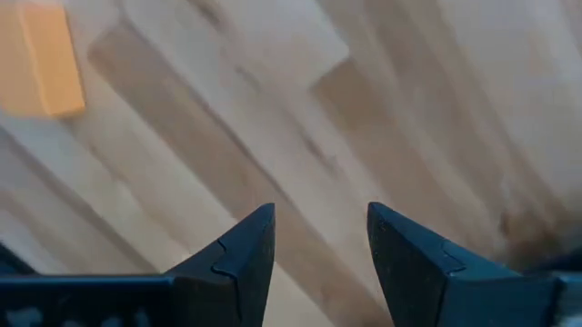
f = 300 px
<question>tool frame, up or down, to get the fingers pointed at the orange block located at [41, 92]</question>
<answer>Up</answer>
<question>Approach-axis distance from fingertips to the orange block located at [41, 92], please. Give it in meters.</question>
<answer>Roughly 0.067 m</answer>
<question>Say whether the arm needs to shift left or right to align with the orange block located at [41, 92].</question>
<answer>Left</answer>
